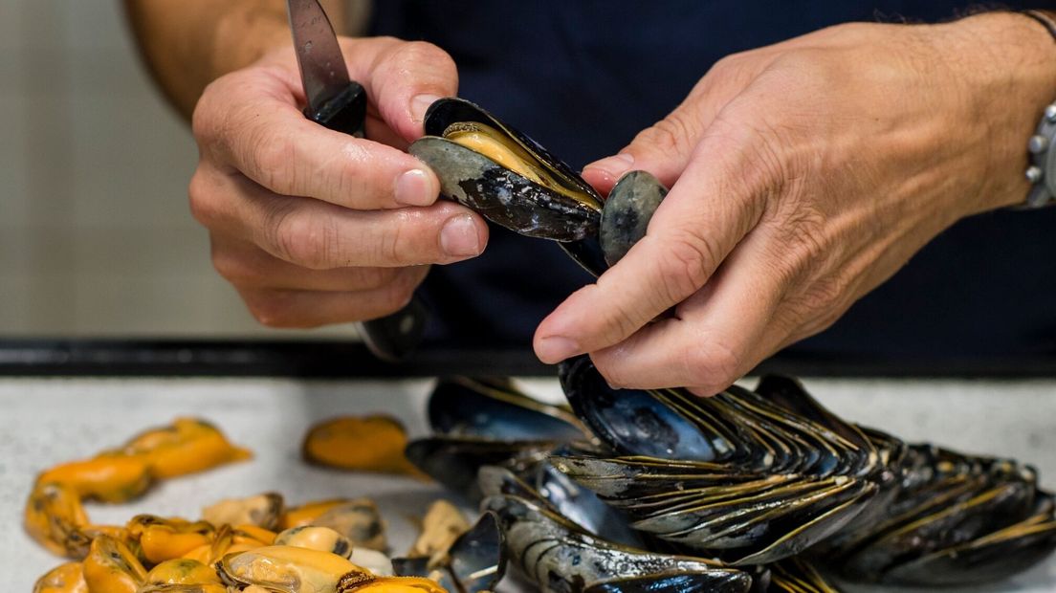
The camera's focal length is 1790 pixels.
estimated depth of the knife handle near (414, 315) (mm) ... 605
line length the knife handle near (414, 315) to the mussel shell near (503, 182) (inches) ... 5.6
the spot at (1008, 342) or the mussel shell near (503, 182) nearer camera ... mussel shell near (503, 182)
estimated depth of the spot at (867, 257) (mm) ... 535
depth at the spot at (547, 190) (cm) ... 47.2
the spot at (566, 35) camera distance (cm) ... 72.0
